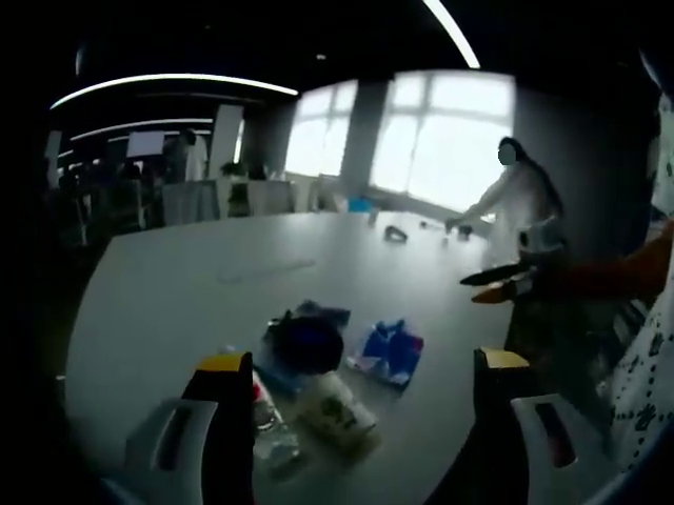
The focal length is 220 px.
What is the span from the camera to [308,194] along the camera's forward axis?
3.849m

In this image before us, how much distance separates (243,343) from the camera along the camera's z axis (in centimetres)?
32.4

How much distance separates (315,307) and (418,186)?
2486 mm

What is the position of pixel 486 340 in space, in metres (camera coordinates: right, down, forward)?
(0.300, 0.190, 0.436)

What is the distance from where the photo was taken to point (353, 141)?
9.981 feet

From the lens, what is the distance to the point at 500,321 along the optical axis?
520mm

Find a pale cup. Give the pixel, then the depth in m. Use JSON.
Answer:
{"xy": [337, 405], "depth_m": 0.204}

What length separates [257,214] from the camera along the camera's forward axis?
1.537m

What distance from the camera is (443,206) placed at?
2.408 metres

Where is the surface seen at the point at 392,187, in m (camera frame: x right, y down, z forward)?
(0.453, -0.926, 2.795)

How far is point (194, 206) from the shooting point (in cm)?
114.5

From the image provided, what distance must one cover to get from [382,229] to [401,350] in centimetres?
92.9

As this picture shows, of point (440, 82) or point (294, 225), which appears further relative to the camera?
point (440, 82)

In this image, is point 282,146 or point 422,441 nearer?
point 422,441

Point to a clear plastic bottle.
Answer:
(266, 412)

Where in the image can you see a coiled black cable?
[305, 342]

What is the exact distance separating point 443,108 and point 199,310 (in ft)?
9.655

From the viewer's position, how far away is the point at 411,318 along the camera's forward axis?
490mm

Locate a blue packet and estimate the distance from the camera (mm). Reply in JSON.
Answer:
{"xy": [388, 350], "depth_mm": 346}

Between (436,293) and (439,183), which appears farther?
(439,183)

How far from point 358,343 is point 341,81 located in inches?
161.54

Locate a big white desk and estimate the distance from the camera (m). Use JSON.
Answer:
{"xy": [211, 274], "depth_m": 0.495}
